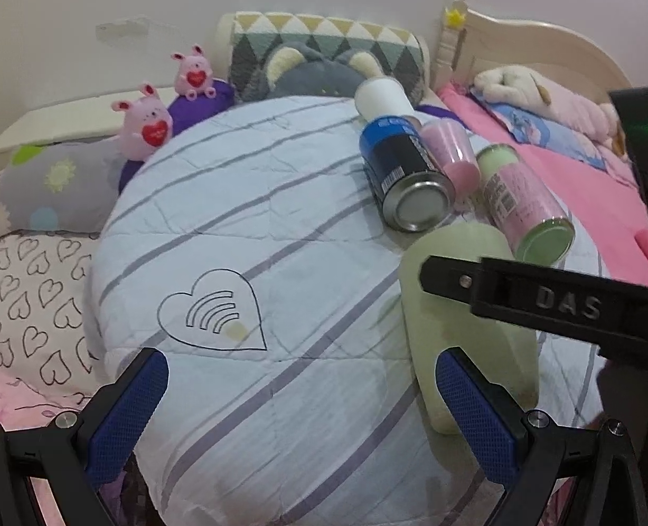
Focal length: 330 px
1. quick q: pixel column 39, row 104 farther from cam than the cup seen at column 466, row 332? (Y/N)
Y
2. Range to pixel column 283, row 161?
31.3 centimeters from the camera.
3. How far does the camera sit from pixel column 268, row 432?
I'd say 14.6 centimeters.
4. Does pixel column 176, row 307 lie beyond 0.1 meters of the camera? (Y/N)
Y
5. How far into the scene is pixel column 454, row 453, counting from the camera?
Estimated at 14.7 centimeters.
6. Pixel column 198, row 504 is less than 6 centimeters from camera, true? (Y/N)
N
